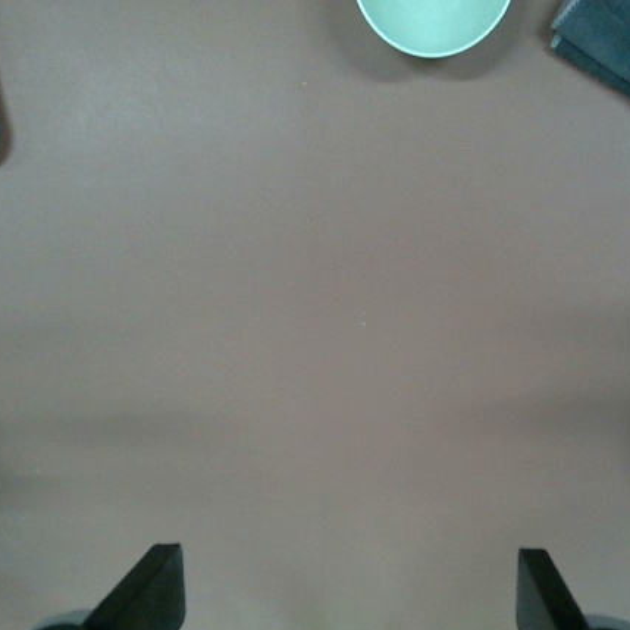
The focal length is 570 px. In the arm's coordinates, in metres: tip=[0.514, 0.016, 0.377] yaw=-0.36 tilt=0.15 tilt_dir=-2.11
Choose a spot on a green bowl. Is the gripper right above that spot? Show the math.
Green bowl: at (423, 28)
Going straight down, the gripper lands at: (387, 311)
Offset right in the image: about 0.033 m
Offset up in the image: about 0.233 m
Image right, in the arm's axes = (cos(yaw), sin(yaw)) = (cos(-0.36), sin(-0.36)) = (0.936, -0.352)
Image up, in the arm's axes = (-sin(yaw), cos(yaw)) = (0.352, 0.936)
Move = offset right * image right + offset up * image up = 0.033 * (0.936, -0.352) + 0.233 * (0.352, 0.936) = (0.113, 0.206) m
Target = tip + move = (0.514, 0.016) + (0.113, 0.206) = (0.627, 0.222) m
Length of the move = sqrt(0.113^2 + 0.206^2) = 0.235 m
Lined up (within 0.02 m)? 0.235 >= 0.02, so no
